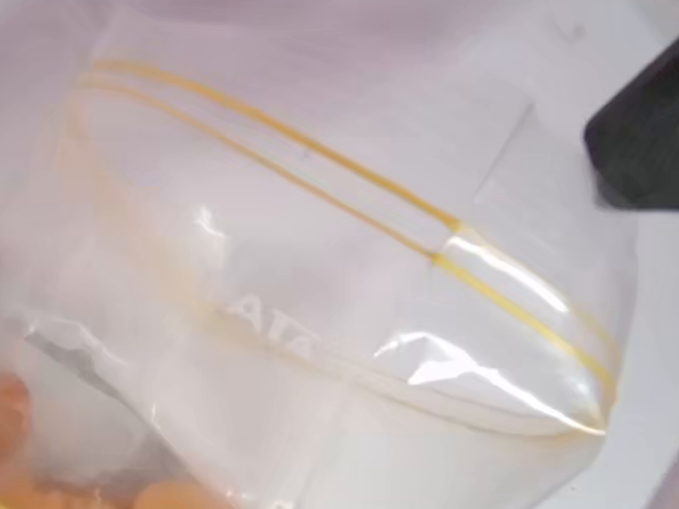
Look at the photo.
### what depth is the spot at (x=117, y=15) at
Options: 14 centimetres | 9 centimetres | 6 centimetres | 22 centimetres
22 centimetres

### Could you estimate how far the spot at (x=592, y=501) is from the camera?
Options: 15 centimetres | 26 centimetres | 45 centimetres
26 centimetres

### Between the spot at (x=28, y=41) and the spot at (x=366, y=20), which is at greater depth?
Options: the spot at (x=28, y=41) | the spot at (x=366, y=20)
the spot at (x=366, y=20)

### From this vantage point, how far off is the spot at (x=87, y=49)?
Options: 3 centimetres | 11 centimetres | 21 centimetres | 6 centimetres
21 centimetres

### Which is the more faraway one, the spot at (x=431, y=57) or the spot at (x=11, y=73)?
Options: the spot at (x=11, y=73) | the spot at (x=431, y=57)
the spot at (x=431, y=57)

